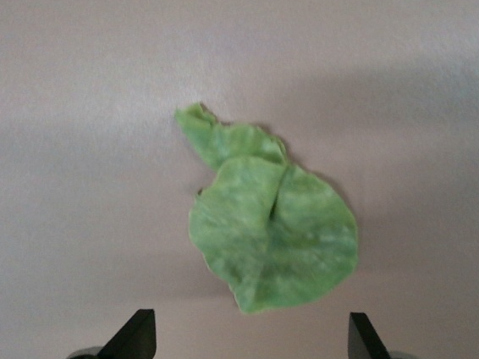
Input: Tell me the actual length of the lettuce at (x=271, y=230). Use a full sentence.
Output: Tip to tip, the lettuce at (x=271, y=230) measures about 0.151 m.
